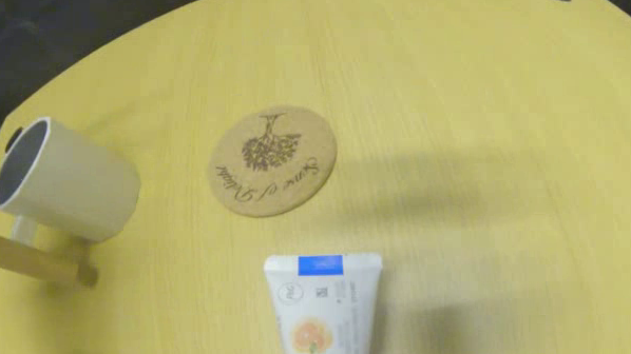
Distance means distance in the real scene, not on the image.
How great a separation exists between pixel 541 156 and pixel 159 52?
43.2 centimetres

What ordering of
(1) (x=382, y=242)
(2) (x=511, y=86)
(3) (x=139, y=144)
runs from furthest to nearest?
(3) (x=139, y=144) > (2) (x=511, y=86) > (1) (x=382, y=242)

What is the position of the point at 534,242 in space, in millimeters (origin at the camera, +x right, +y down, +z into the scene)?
(124, 32, 167)

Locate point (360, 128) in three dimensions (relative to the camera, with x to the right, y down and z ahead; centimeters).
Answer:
(3.0, -4.0, 23.7)

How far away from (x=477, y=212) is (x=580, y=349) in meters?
0.11

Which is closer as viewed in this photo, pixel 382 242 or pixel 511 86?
pixel 382 242

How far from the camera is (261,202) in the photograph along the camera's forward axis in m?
0.21

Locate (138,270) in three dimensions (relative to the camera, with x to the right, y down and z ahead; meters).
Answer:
(-0.126, 0.066, 0.216)

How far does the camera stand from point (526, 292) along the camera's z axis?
15.3 centimetres

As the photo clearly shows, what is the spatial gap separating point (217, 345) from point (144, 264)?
89mm

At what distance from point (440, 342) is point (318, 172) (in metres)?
0.13

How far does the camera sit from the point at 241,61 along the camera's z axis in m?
0.32

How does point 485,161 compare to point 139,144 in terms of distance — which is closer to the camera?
point 485,161

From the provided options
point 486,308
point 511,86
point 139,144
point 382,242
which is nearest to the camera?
point 486,308

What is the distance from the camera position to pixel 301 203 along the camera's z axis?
0.692 ft

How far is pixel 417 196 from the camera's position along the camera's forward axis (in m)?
0.20

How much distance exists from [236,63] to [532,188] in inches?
10.93

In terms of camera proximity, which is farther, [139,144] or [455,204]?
[139,144]

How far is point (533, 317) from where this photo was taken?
144 millimetres

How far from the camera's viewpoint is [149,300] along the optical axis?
20.1cm

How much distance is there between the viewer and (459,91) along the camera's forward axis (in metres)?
0.24

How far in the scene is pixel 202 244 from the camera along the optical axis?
8.40 inches

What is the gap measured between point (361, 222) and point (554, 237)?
4.55 inches
